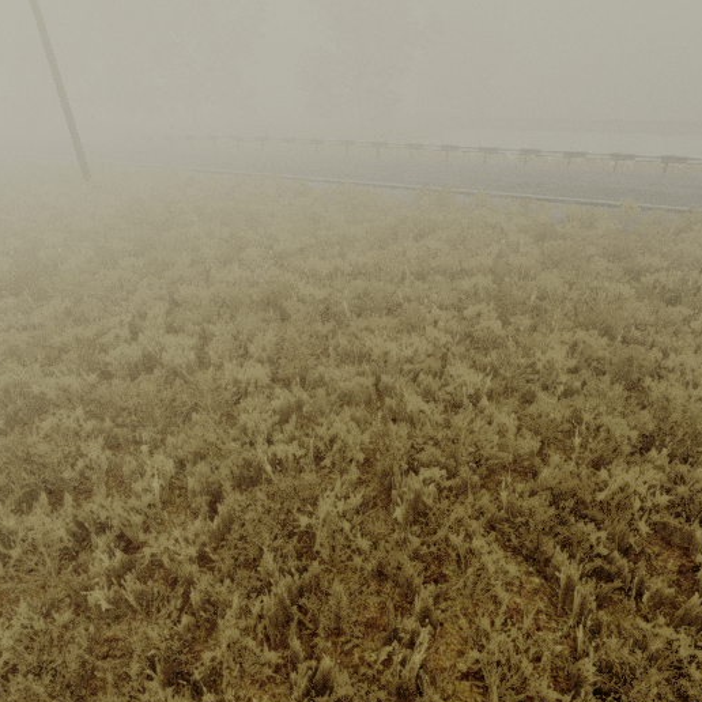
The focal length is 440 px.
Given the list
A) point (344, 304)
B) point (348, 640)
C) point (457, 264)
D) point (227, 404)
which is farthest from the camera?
point (457, 264)

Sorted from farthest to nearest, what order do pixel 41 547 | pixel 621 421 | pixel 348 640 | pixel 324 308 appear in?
pixel 324 308 → pixel 621 421 → pixel 41 547 → pixel 348 640

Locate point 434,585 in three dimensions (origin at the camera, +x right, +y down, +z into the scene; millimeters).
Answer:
(635, 1755, 3373)

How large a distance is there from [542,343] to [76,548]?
5.76m

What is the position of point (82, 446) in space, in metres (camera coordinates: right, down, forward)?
(-2.72, 0.96, 4.57)

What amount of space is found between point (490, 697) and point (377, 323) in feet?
15.2

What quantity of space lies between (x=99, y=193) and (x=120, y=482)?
44.6ft

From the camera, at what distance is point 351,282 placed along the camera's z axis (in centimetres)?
851

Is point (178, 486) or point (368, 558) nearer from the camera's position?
point (368, 558)

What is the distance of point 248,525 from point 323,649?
41.1 inches

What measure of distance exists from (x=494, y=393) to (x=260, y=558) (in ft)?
11.2

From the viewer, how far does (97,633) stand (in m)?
3.50

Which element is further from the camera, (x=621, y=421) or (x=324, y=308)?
(x=324, y=308)

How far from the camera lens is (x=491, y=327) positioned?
265 inches

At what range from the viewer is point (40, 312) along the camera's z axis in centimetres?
752

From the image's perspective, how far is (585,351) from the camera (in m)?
6.12

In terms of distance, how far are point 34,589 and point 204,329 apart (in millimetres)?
4166

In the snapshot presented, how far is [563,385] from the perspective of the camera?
564 cm

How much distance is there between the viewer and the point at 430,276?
8.80m

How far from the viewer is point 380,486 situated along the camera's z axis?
4.61 meters

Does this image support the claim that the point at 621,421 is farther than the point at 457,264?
No
